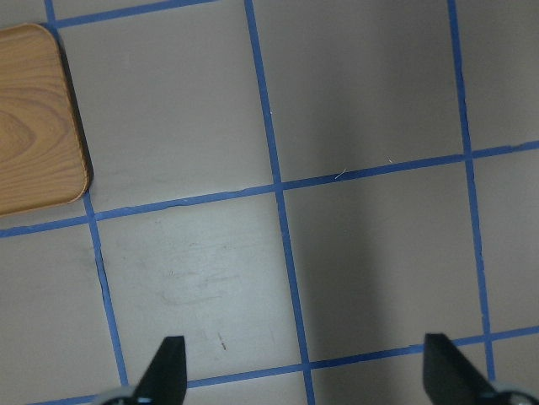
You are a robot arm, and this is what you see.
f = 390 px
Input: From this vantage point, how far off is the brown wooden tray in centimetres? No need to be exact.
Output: 49 centimetres.
